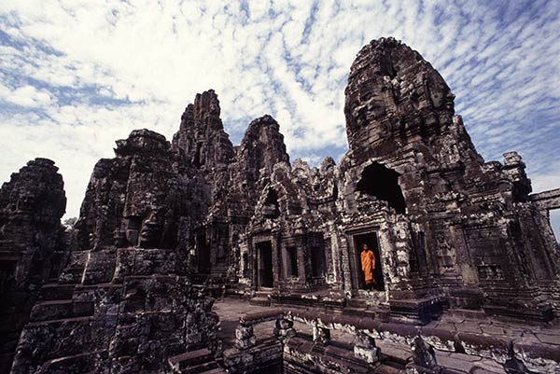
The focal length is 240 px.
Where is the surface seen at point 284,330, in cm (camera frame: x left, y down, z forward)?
(-11, 363, 611)

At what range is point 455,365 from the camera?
4.60 meters

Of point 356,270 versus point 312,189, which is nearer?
point 356,270

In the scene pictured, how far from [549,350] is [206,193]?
20.5 metres

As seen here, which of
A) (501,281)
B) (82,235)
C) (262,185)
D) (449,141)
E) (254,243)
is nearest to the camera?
(82,235)

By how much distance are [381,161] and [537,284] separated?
248 inches

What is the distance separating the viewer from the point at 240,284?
14523 mm

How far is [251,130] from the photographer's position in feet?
92.9

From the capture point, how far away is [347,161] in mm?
12000

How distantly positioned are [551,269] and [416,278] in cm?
463

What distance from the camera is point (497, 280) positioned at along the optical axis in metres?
7.57

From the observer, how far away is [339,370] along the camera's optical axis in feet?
14.9

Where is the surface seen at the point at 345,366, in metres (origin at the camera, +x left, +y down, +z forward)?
(-1.21, 3.29, 4.44)

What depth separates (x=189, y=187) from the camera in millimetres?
5402

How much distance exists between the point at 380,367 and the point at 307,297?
593 cm

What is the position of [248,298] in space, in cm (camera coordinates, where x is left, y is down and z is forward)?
(168, 603, 1303)

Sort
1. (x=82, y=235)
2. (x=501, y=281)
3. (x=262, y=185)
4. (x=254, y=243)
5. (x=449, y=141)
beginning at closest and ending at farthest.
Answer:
(x=82, y=235), (x=501, y=281), (x=449, y=141), (x=254, y=243), (x=262, y=185)

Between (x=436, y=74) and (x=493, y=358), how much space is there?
39.7 feet

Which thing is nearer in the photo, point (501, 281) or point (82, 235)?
point (82, 235)

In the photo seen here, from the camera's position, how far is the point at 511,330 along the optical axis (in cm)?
618

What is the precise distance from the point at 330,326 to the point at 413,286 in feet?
13.2

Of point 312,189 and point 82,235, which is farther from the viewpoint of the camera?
point 312,189

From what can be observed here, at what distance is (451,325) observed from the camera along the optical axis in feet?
22.0
